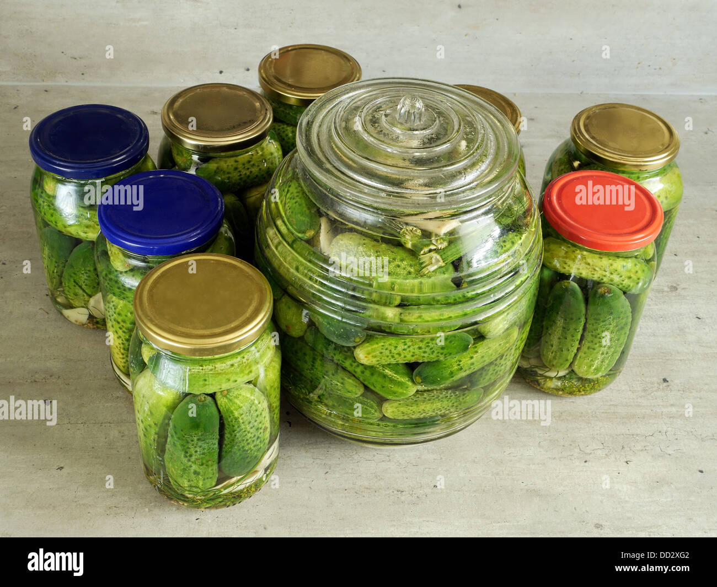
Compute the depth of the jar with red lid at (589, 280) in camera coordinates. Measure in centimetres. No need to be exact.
90 centimetres.

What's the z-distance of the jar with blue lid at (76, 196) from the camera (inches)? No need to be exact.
36 inches.

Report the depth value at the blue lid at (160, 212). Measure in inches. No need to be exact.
34 inches.

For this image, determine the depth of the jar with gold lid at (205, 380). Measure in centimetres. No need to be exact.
80 centimetres.

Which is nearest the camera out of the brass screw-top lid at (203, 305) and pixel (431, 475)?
The brass screw-top lid at (203, 305).

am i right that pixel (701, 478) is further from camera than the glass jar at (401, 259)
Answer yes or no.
Yes.

